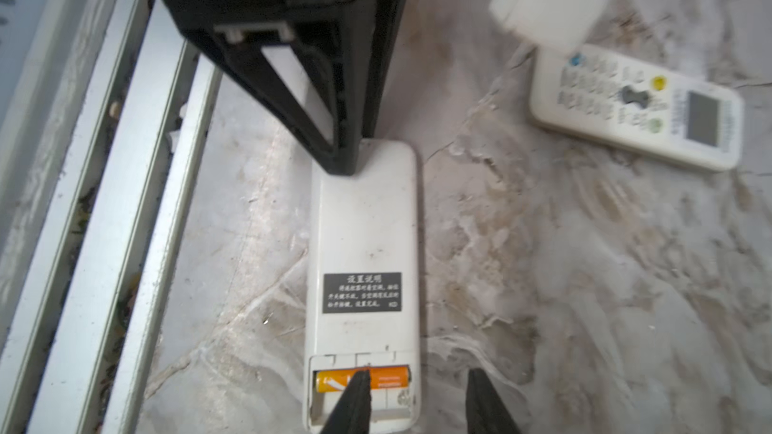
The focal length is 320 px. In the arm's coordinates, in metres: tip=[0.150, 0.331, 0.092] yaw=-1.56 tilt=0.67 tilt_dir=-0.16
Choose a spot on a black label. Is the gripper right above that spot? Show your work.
Black label: at (351, 293)
Where the gripper would land: (399, 345)
Error right in the image ≈ -0.023 m
Error up in the image ≈ 0.023 m
Image right, in the arm's axes = (cos(yaw), sin(yaw)) = (cos(-1.56), sin(-1.56)) = (0.011, -1.000)
Image up, in the arm's axes = (-sin(yaw), cos(yaw)) = (1.000, 0.011)
Move = error right × image right + error up × image up = -0.023 × (0.011, -1.000) + 0.023 × (1.000, 0.011) = (0.023, 0.023) m
New position = tip + move = (0.150, 0.331) + (0.023, 0.023) = (0.173, 0.354) m
Length of the move = √(0.023² + 0.023²) = 0.033 m
Lined up (within 0.02 m)? 0.033 ≥ 0.02, so no
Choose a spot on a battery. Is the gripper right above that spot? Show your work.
Battery: at (386, 378)
Where the gripper would land: (399, 345)
Error right in the image ≈ -0.005 m
Error up in the image ≈ -0.013 m
Image right, in the arm's axes = (cos(yaw), sin(yaw)) = (cos(-1.56), sin(-1.56)) = (0.011, -1.000)
Image up, in the arm's axes = (-sin(yaw), cos(yaw)) = (1.000, 0.011)
Move = error right × image right + error up × image up = -0.005 × (0.011, -1.000) + (-0.013) × (1.000, 0.011) = (-0.013, 0.005) m
New position = tip + move = (0.150, 0.331) + (-0.013, 0.005) = (0.137, 0.336) m
Length of the move = √((-0.013)² + 0.005²) = 0.014 m
Lined up (within 0.02 m)? 0.014 < 0.02, so yes
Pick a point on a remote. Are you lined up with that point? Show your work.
Remote: at (605, 96)
Where the gripper would land: (399, 345)
Error right in the image ≈ 0.115 m
Error up in the image ≈ 0.123 m
Image right, in the arm's axes = (cos(yaw), sin(yaw)) = (cos(-1.56), sin(-1.56)) = (0.011, -1.000)
Image up, in the arm's axes = (-sin(yaw), cos(yaw)) = (1.000, 0.011)
Move = error right × image right + error up × image up = 0.115 × (0.011, -1.000) + 0.123 × (1.000, 0.011) = (0.124, -0.114) m
New position = tip + move = (0.150, 0.331) + (0.124, -0.114) = (0.274, 0.217) m
Length of the move = √(0.124² + (-0.114)²) = 0.168 m
Lined up (within 0.02 m)? 0.168 ≥ 0.02, so no
